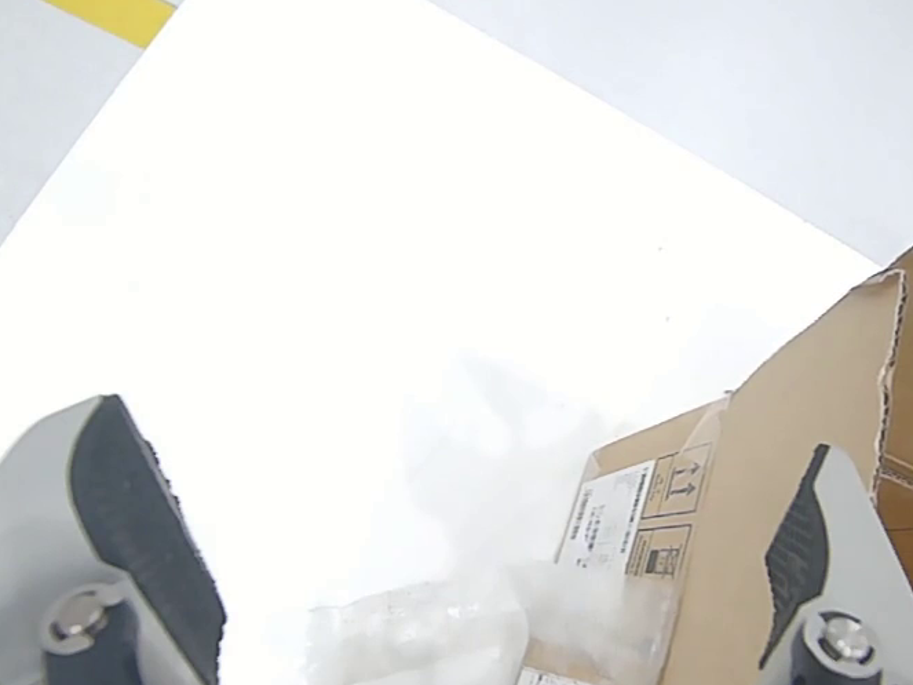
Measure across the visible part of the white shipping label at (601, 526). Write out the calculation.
Actual size ≈ 5.8 cm
Opposite edges: (589, 568), (618, 470)
Size in pixels = sqrt((618 - 589)^2 + (568 - 470)^2) = 102 px
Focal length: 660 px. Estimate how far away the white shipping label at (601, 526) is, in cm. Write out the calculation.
Distance = focal length * actual size / size in pixels = 660 * 5.8 / 102 = 37.5 cm
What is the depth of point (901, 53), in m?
1.544
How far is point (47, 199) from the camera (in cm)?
38.3
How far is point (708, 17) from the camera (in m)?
1.390
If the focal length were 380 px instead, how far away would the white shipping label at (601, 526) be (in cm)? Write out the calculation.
Distance = focal length * actual size / size in pixels = 380 * 5.8 / 102 = 21.6 cm
